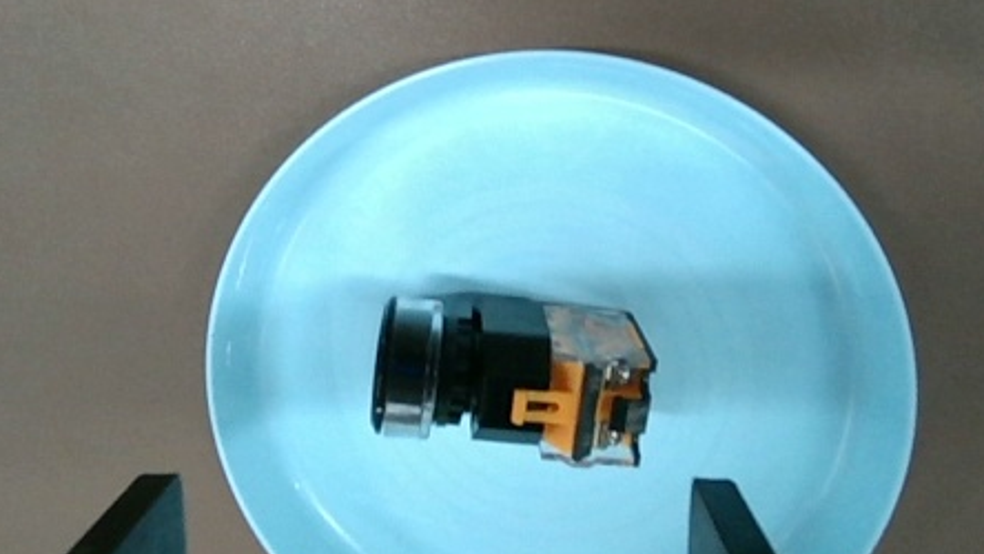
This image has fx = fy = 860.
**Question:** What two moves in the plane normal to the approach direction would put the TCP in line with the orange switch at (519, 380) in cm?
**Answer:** It needs 1.7 cm right and 1.6 cm up.

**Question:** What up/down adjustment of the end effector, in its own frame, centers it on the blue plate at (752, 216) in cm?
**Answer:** Around 5.3 cm up, I think.

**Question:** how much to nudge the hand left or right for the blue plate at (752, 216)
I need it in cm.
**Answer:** Estimate: 7.6 cm right.

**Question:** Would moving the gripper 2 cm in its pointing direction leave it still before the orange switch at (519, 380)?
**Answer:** yep

